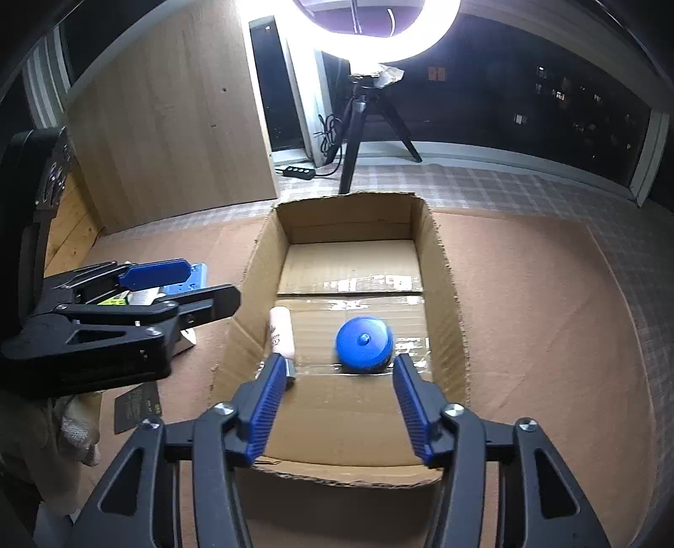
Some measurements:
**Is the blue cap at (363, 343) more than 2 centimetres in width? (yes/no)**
yes

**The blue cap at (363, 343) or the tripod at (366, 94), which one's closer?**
the blue cap

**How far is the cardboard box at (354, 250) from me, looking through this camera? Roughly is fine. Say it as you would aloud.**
thirty centimetres

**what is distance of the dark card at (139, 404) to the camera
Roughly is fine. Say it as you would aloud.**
twenty-one centimetres

